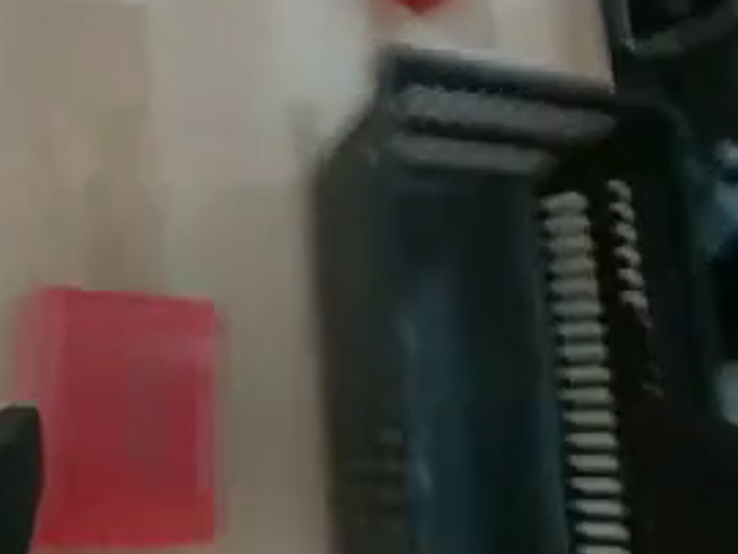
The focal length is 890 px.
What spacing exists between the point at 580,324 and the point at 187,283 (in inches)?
5.18

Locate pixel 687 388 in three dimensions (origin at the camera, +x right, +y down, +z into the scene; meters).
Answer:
(0.091, 0.032, 0.270)

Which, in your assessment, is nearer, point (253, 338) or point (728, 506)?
point (728, 506)

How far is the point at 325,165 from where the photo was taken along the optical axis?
0.857 feet

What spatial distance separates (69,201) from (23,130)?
22mm

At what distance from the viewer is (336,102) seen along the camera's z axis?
28.3 cm

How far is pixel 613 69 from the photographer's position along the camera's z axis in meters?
0.36

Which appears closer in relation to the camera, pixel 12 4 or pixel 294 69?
pixel 12 4

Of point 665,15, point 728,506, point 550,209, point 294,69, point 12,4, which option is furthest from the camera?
point 665,15

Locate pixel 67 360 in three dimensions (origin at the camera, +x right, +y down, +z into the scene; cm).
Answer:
(-6.7, 1.8, 18.9)

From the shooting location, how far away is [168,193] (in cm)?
24.3

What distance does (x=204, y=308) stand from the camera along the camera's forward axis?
212 millimetres

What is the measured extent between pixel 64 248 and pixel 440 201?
12.6 centimetres

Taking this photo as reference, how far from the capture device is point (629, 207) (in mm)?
288

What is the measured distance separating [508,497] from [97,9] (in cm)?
19.4

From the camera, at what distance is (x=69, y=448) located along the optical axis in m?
0.19

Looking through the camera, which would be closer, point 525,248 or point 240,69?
point 240,69

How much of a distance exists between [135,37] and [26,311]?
85 mm

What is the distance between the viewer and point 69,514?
0.18m

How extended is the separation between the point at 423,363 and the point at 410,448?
7.2cm

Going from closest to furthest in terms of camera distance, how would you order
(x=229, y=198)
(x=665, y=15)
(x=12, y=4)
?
(x=12, y=4) → (x=229, y=198) → (x=665, y=15)

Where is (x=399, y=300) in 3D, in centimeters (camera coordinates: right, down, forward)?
(0.6, 0.6, 21.7)

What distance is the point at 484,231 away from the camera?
11.97 inches
